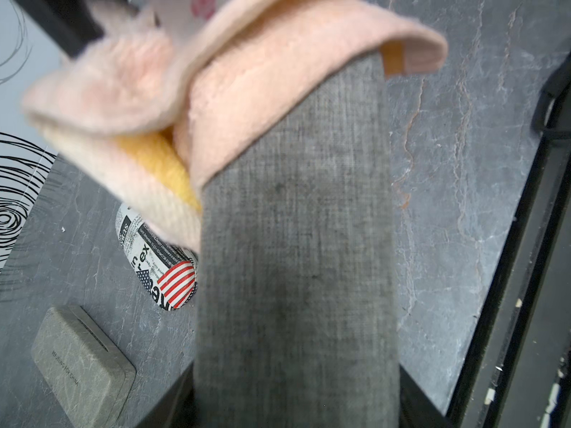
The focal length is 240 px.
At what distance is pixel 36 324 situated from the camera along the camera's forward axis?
0.401 m

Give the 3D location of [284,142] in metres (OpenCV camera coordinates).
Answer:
(0.000, -0.018, 0.066)

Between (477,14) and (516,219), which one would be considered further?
(477,14)

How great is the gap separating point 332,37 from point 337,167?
0.034m

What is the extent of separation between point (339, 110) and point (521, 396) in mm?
222

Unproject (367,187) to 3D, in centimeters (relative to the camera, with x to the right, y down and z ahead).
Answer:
(2.3, -0.7, 6.5)

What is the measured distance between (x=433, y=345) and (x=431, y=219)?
9.4cm

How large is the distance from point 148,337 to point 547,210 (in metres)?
0.412

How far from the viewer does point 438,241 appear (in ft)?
0.638

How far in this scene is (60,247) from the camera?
42.1cm

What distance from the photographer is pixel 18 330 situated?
41.8 cm

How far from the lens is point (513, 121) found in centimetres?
19.1

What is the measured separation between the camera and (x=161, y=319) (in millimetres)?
297

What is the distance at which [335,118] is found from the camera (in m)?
0.066

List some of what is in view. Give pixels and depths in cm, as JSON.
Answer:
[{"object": "peach cloth", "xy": [252, 92], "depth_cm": 6.6}, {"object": "grey eyeglass case", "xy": [84, 365], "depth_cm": 28.6}]

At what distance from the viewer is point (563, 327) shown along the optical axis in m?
0.152

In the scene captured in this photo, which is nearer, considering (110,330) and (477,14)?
(477,14)

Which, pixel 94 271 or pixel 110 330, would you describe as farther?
pixel 94 271
